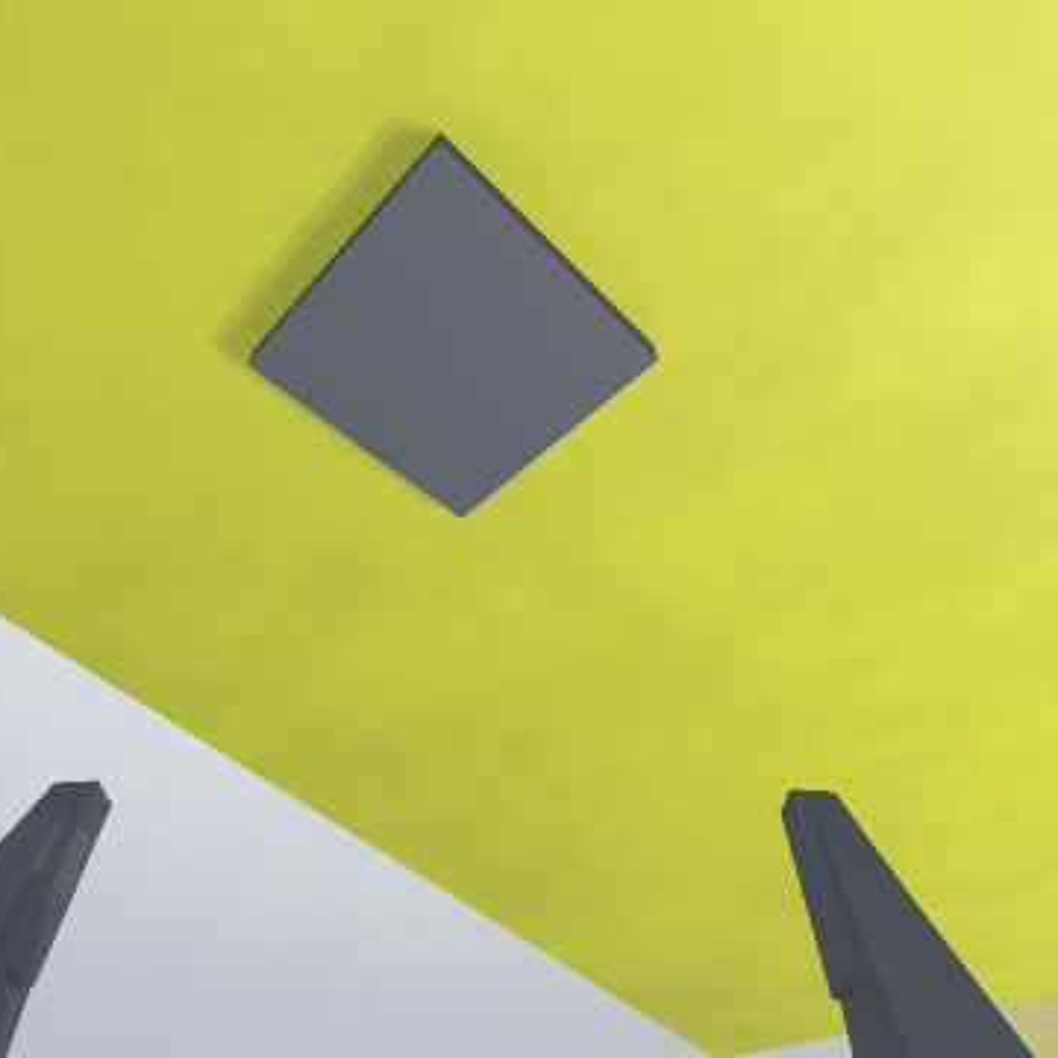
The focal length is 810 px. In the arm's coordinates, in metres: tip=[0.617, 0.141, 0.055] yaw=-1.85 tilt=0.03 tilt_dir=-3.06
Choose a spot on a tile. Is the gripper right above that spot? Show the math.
Tile: at (451, 336)
Where the gripper would land: (470, 366)
Gap right in the image ≈ -0.004 m
Gap up in the image ≈ 0.008 m
Image right, in the arm's axes = (cos(yaw), sin(yaw)) = (cos(-1.85), sin(-1.85)) = (-0.276, -0.961)
Image up, in the arm's axes = (-sin(yaw), cos(yaw)) = (0.961, -0.276)
Move = gap right × image right + gap up × image up = -0.004 × (-0.276, -0.961) + 0.008 × (0.961, -0.276) = (0.009, 0.002) m
Goal = tip + move = (0.617, 0.141) + (0.009, 0.002) = (0.626, 0.143) m
Distance to move = √(0.009² + 0.002²) = 0.009 m
Lined up (within 0.02 m)? 0.009 < 0.02, so yes
